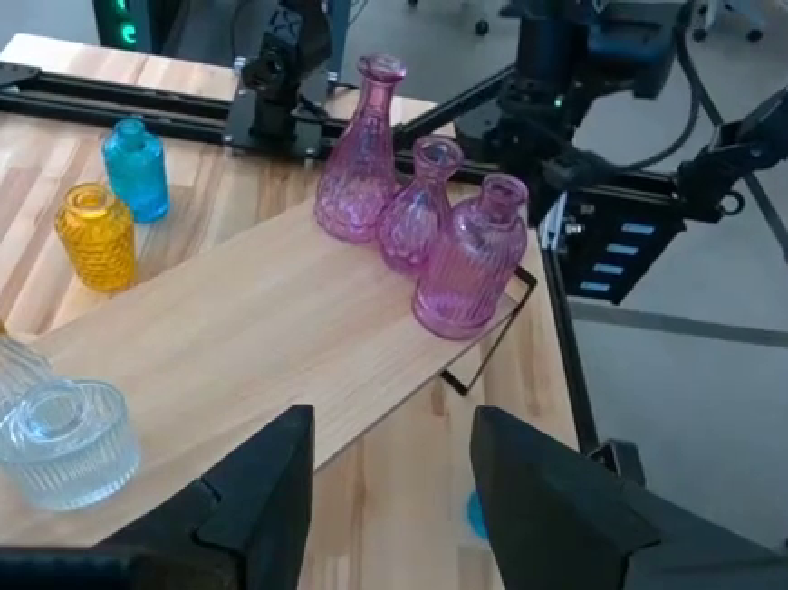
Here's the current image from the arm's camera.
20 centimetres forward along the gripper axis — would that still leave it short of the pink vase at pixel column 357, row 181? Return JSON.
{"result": true}
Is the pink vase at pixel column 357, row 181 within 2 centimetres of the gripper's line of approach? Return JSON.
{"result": true}
